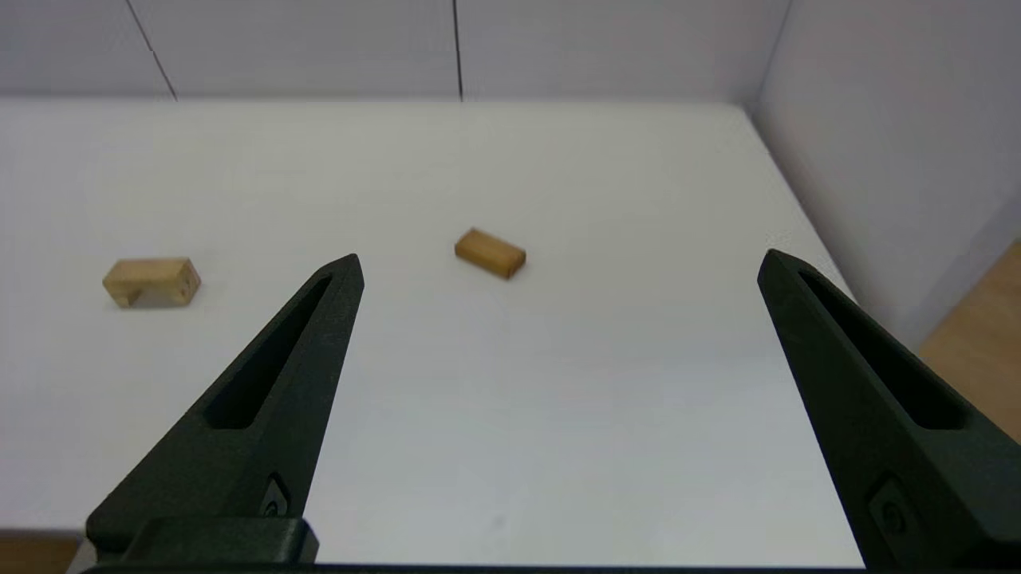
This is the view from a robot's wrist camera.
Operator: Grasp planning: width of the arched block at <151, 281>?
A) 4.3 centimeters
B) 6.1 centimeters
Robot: A
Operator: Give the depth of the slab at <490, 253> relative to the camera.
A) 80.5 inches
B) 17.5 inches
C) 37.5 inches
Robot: B
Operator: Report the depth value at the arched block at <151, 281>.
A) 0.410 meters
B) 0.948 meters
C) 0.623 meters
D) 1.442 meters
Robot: A
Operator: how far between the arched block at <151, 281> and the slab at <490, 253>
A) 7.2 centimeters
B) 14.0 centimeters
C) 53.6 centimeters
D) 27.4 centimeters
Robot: D
